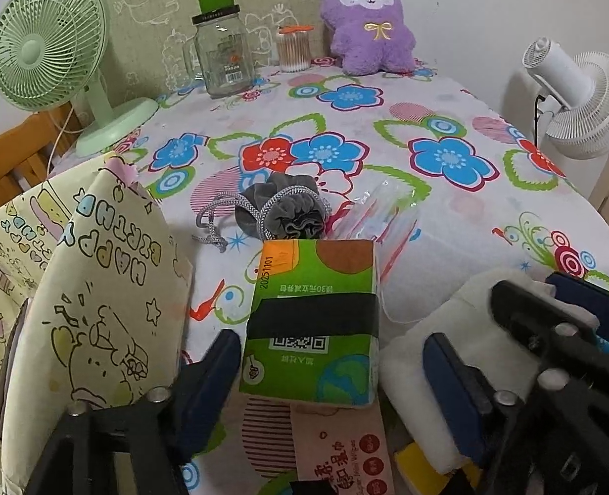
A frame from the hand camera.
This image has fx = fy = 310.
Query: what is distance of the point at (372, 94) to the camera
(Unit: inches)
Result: That's 13.7 in.
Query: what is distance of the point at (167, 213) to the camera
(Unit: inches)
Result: That's 9.5 in.
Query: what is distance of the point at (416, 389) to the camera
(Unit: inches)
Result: That's 4.0 in.
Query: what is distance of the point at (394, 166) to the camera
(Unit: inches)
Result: That's 9.4 in.
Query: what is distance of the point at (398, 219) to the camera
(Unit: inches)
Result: That's 7.0 in.
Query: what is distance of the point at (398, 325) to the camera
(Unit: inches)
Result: That's 5.9 in.
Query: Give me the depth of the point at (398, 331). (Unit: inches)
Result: 5.8 in.
